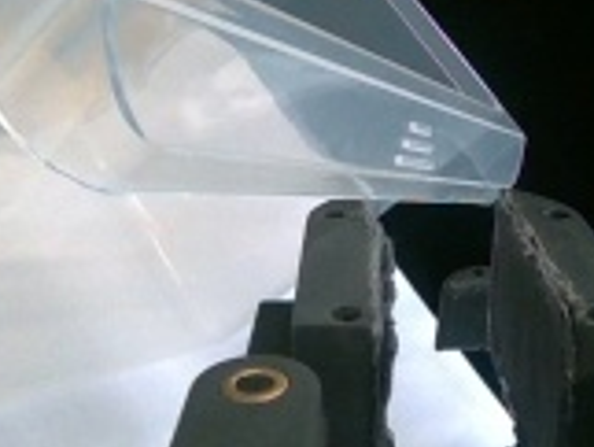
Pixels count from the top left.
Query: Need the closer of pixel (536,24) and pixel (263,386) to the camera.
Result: pixel (263,386)
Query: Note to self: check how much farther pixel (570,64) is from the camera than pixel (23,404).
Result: about 104 centimetres
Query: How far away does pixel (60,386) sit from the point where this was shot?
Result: about 18 centimetres
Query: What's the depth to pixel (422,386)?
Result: about 29 centimetres
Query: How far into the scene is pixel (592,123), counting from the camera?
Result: about 121 centimetres
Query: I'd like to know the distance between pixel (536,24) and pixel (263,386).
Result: about 125 centimetres
